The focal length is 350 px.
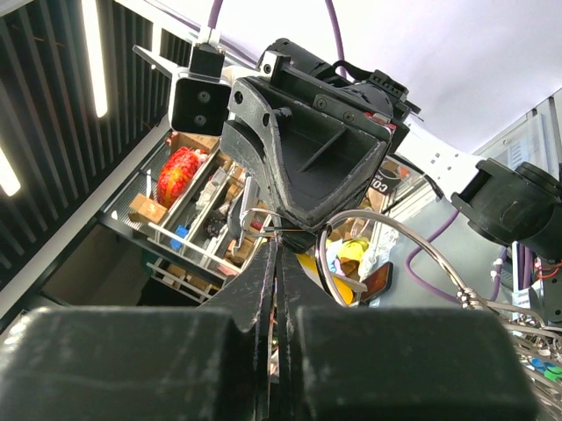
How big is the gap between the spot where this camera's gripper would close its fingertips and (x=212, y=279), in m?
3.634

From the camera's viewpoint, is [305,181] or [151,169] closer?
[305,181]

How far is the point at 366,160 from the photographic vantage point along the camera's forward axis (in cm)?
17.5

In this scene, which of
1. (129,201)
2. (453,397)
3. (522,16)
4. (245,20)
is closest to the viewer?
(453,397)

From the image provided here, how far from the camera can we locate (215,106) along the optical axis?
247mm

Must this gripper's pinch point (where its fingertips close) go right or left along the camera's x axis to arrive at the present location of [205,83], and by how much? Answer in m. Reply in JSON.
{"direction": "left", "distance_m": 0.050}

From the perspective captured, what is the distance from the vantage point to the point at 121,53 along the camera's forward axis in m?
3.012

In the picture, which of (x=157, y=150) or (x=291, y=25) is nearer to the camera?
(x=291, y=25)

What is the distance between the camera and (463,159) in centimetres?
41.4

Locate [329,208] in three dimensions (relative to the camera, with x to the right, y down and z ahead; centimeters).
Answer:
(2.0, -0.1, 14.5)

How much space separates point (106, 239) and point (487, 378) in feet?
14.334

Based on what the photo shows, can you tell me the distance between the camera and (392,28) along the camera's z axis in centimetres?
58.8

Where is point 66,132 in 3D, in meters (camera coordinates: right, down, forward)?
(-1.869, -0.677, 2.948)

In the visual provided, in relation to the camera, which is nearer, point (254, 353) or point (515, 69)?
point (254, 353)

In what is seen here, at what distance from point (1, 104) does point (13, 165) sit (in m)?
0.527

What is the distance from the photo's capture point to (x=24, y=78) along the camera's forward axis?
240.8cm

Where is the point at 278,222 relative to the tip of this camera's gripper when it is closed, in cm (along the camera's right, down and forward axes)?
(0.1, -1.3, 0.1)

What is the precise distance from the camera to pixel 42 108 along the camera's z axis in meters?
2.647

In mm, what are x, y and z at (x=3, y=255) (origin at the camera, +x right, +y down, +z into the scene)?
(-2494, 408, 3049)

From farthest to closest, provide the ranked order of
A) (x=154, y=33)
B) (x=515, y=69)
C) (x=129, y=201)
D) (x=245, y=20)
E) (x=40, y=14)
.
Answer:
1. (x=129, y=201)
2. (x=154, y=33)
3. (x=40, y=14)
4. (x=245, y=20)
5. (x=515, y=69)

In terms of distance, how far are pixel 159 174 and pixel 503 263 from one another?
3.805 metres

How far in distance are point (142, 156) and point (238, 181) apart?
1.120m

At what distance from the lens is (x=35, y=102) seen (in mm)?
2584

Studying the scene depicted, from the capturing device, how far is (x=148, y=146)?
3.890 metres

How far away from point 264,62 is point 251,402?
0.198 metres

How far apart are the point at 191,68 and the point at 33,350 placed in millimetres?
234

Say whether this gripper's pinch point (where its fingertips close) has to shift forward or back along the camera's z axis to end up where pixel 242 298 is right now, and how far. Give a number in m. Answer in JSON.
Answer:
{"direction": "back", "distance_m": 0.064}
